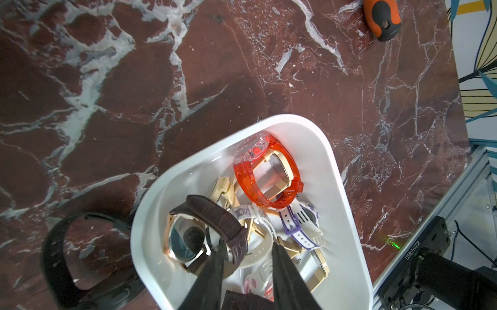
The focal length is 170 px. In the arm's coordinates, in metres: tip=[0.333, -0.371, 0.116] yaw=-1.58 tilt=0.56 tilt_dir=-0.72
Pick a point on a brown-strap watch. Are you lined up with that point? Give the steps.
Brown-strap watch: at (199, 209)
Spot straight below the gripper: (231, 227)
Offset right in the picture ~ -0.021 m
Offset up in the picture ~ 0.011 m
Picture right, in the arm's axes = (cos(yaw), sin(yaw)) = (cos(-1.58), sin(-1.58)) = (-0.009, -1.000)
Picture up, in the arm's axes = (-sin(yaw), cos(yaw)) = (1.000, -0.009)
Move = offset right * picture right + offset up * picture up = -0.021 * (-0.009, -1.000) + 0.011 * (1.000, -0.009) = (0.011, 0.021) m
New position = tip + move = (0.333, -0.371) + (0.011, 0.021) = (0.344, -0.350) m
Length of the move = sqrt(0.011**2 + 0.021**2) = 0.024 m
Lined up (within 0.02 m)? 0.024 >= 0.02, so no
